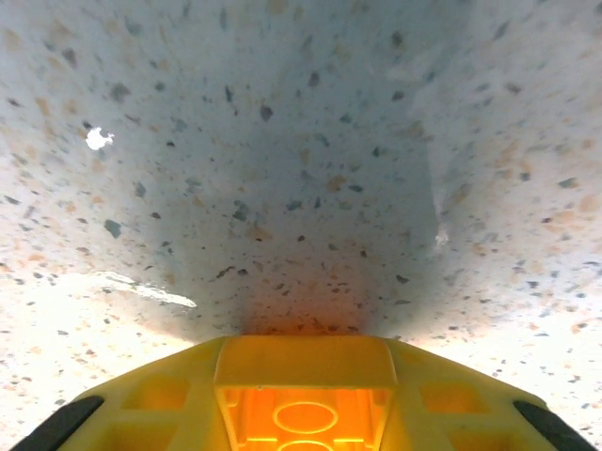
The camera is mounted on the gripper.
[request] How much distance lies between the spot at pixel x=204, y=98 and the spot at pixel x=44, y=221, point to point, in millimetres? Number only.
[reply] 44
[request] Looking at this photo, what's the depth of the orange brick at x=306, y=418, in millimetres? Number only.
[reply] 79
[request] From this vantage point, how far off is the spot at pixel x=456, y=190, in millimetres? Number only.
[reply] 70
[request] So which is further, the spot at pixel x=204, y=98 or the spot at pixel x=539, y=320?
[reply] spot at pixel x=539, y=320
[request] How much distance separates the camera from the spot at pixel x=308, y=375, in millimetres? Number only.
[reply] 68
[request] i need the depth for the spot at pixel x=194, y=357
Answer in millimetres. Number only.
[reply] 77
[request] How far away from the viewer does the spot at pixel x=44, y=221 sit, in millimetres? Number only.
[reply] 74
